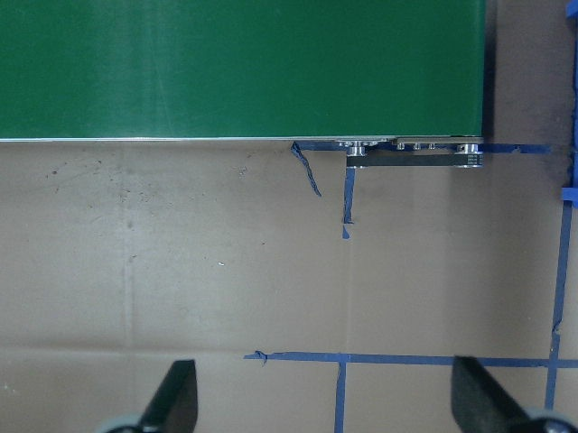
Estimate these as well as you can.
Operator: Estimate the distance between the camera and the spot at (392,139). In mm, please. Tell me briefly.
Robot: About 383mm from the camera.
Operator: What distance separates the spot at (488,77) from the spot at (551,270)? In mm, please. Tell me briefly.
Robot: Estimated: 222mm.
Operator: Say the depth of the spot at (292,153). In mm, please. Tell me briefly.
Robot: Around 459mm.
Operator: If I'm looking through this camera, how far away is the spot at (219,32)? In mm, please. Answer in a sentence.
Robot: I'd say 383mm.
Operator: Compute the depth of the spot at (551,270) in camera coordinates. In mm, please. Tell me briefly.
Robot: Maybe 462mm.
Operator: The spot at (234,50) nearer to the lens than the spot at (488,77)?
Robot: Yes
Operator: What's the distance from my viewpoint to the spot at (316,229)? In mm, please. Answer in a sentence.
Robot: That's 466mm.
